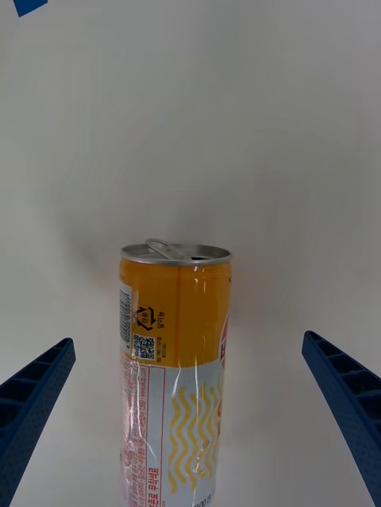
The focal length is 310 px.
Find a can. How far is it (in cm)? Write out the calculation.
Pixel: (176, 372)
Endpoints: (123, 373), (223, 373)
Size in the image = 223 - 123 = 100 px
Actual size ≈ 4.6 cm
Distance from the camera = focal length × actual size / size in the image = 310 × 4.6 / 100 = 14.3 cm
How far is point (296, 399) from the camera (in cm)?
17.5
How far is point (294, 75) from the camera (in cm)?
15.0
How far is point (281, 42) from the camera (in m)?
0.149
